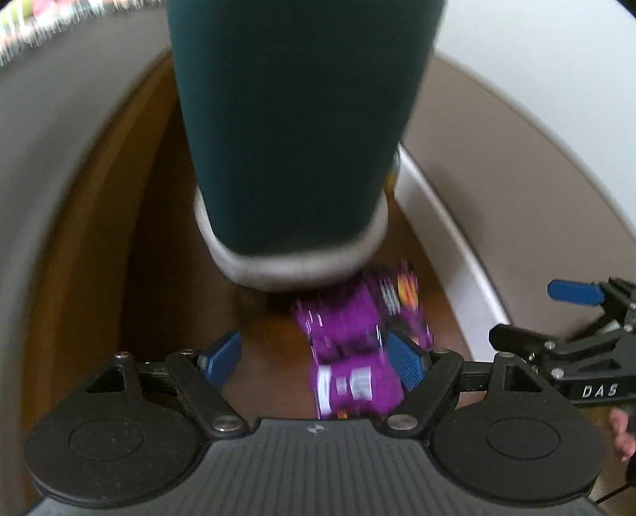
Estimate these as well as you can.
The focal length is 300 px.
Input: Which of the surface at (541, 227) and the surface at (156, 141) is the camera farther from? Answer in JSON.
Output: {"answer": "surface at (156, 141)"}
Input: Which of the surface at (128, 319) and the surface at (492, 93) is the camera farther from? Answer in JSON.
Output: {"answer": "surface at (128, 319)"}
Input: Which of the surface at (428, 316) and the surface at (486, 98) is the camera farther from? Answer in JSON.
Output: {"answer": "surface at (428, 316)"}
